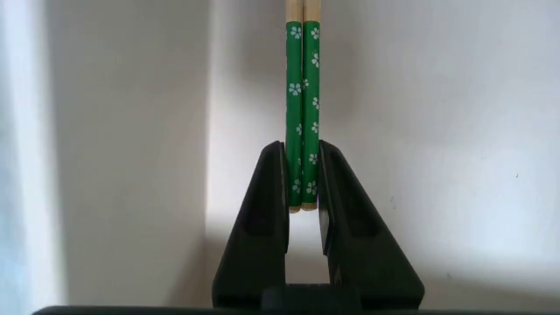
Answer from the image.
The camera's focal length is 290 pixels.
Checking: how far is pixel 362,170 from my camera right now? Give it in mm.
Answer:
Around 212 millimeters.
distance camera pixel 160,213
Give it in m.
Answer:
Maybe 0.183 meters.
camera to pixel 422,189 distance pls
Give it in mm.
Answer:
Approximately 206 millimeters.
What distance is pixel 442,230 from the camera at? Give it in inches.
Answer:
I'd say 8.1 inches.
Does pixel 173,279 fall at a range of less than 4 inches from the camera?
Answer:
no
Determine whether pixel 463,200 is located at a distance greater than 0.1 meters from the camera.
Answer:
yes
